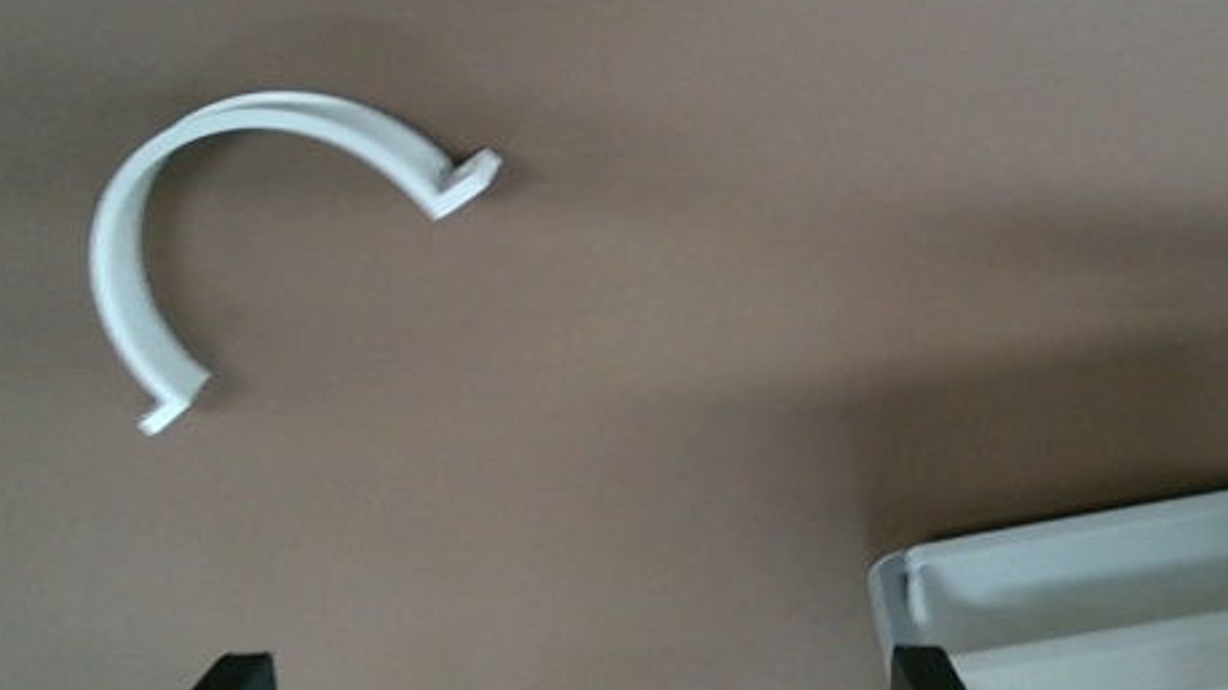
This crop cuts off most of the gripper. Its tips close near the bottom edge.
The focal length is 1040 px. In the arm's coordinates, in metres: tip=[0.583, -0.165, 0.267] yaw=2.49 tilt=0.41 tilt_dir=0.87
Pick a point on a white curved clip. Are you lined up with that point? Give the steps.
White curved clip: at (121, 247)
Going straight down, the gripper lands at: (639, 106)
Gap right in the picture ~ -0.213 m
Gap up in the picture ~ -0.053 m
Picture right, in the arm's axes = (cos(yaw), sin(yaw)) = (cos(2.49), sin(2.49)) = (-0.795, 0.606)
Picture up, in the arm's axes = (-sin(yaw), cos(yaw)) = (-0.606, -0.795)
Move = gap right * picture right + gap up * picture up = -0.213 * (-0.795, 0.606) + (-0.053) * (-0.606, -0.795) = (0.201, -0.087) m
New position = tip + move = (0.583, -0.165) + (0.201, -0.087) = (0.784, -0.252) m
Distance to move = sqrt(0.201**2 + (-0.087)**2) = 0.219 m
Lined up (within 0.02 m)? 0.219 >= 0.02, so no
